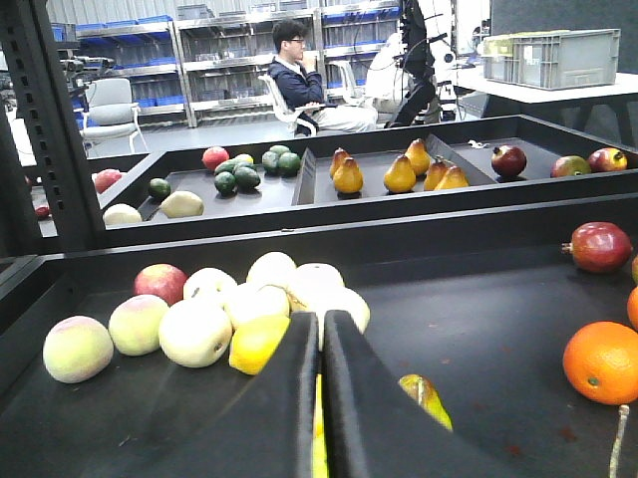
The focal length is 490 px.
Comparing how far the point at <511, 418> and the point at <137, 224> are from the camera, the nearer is the point at <511, 418>.
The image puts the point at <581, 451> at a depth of 44 centimetres.
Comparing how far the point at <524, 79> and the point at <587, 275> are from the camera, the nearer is the point at <587, 275>.
